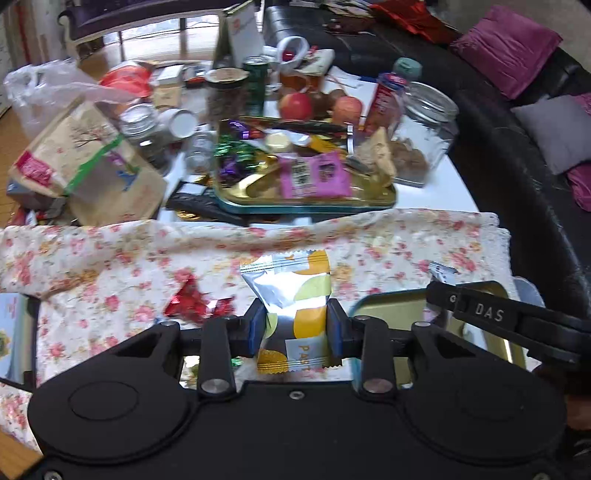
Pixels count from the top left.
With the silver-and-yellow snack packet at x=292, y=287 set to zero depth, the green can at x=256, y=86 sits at 14.2 in.
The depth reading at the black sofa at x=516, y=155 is 26.0 in.
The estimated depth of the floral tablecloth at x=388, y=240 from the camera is 17.5 in.
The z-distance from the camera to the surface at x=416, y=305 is 15.2 in.
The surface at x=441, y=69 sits 34.7 in from the camera.
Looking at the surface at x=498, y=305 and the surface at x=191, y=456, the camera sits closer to the surface at x=191, y=456.
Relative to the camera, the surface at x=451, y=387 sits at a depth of 2.1 in.
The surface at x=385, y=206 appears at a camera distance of 17.4 in.
